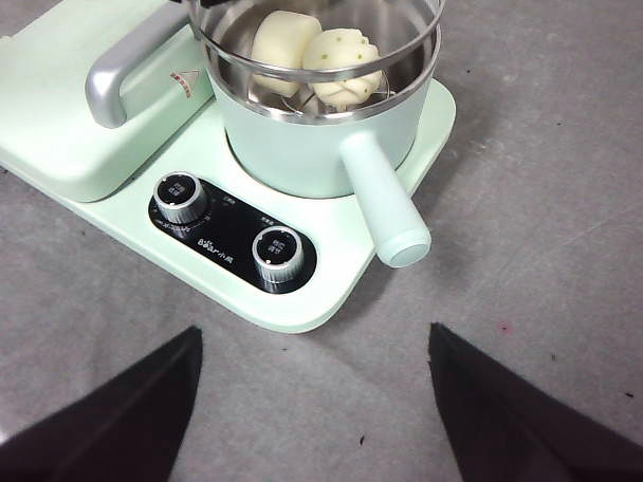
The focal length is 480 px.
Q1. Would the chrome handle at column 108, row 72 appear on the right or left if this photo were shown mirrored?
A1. right

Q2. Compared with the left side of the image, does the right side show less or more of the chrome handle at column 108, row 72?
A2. less

